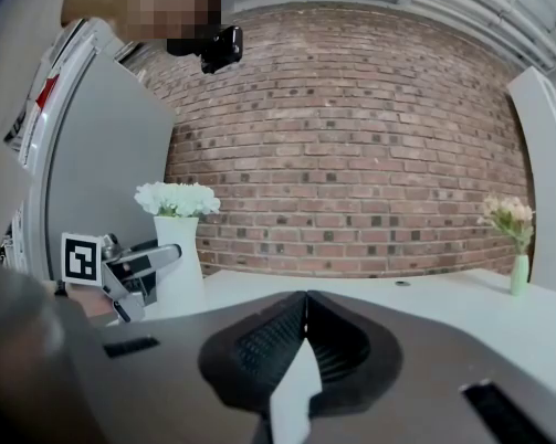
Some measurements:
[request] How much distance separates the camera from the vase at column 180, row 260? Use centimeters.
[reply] I'd say 25.6 cm.
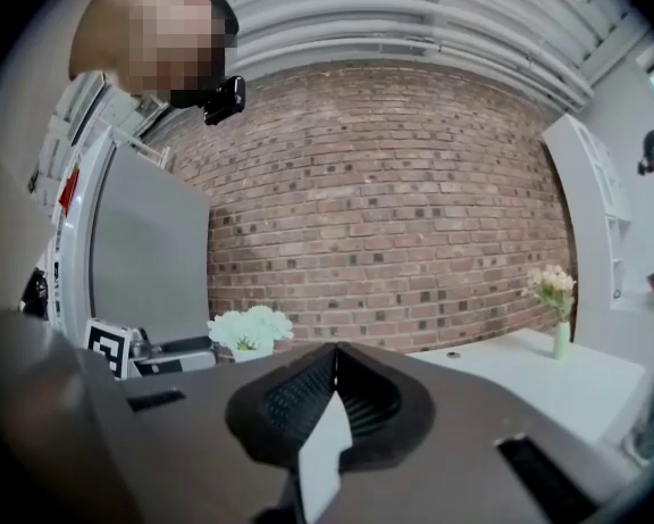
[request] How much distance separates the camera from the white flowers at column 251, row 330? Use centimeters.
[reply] I'd say 25.8 cm.
